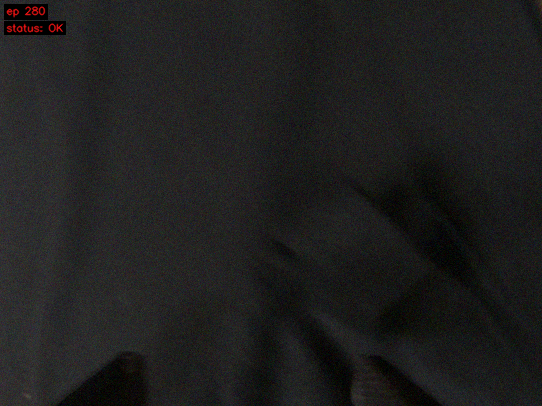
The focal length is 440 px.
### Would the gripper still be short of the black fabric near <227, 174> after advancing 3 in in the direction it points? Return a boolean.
False

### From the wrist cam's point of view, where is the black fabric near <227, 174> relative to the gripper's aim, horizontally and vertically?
Left 0.3 in, up 1.0 in.

